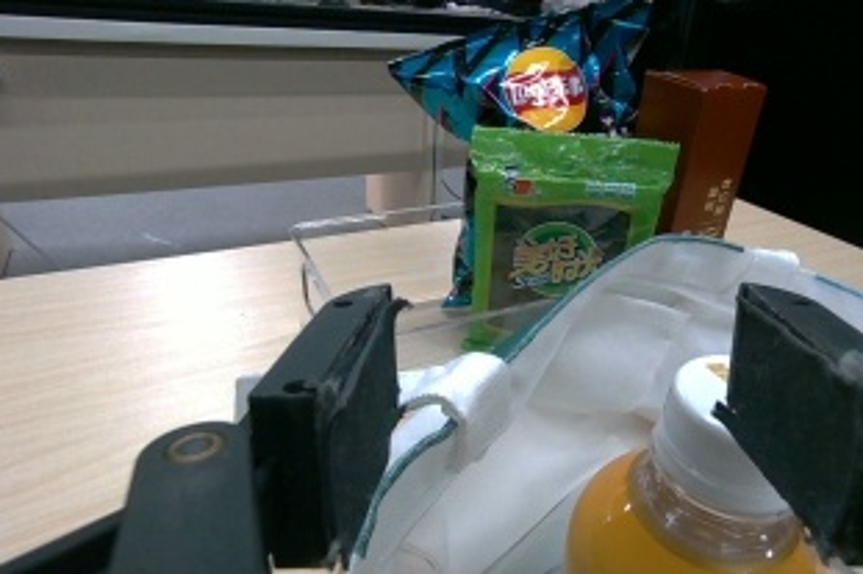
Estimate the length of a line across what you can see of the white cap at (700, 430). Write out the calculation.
True span ≈ 2.8 cm
Edges: (678, 374), (733, 511)
Apparent span = √((733 - 678)² + (511 - 374)²) = 148 px
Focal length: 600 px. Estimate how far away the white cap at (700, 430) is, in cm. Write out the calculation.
Depth = focal length · true span / apparent span = 600 · 2.8 / 148 = 11.4 cm
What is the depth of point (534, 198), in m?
0.346
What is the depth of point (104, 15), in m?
0.893
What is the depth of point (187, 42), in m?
1.312
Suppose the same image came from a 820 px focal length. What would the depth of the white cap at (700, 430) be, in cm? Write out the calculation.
Depth = focal length · true span / apparent span = 820 · 2.8 / 148 = 15.5 cm
